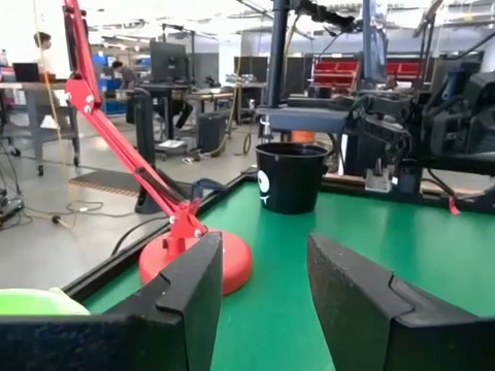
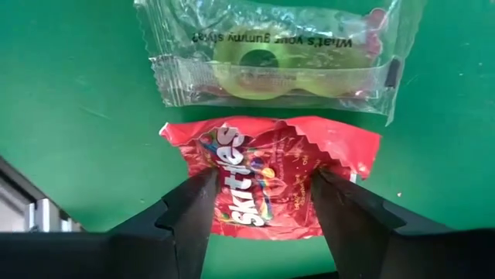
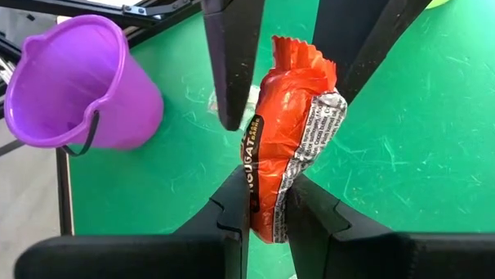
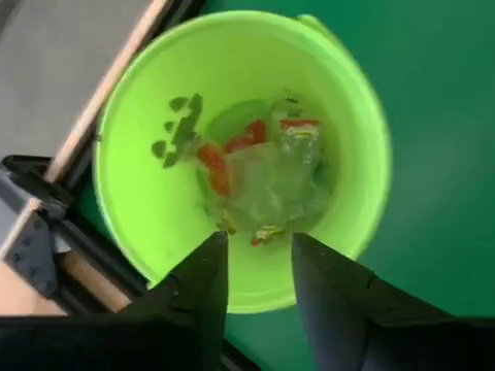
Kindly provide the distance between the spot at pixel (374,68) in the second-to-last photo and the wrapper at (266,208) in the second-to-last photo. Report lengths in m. 0.06 meters.
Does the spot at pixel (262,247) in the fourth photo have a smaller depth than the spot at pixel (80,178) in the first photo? Yes.
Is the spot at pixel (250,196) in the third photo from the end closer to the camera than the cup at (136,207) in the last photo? Yes.
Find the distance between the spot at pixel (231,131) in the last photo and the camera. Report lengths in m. 0.27 meters.
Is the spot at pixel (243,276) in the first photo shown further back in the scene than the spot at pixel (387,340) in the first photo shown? Yes.
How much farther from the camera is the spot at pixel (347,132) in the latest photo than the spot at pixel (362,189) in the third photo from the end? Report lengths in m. 0.12 meters.
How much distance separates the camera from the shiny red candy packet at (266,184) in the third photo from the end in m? 0.10 meters.
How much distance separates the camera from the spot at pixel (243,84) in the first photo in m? 5.43 meters.
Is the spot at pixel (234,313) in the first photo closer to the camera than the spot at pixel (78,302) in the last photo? No.
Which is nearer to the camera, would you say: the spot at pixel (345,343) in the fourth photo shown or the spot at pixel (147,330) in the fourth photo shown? The spot at pixel (147,330) in the fourth photo shown.
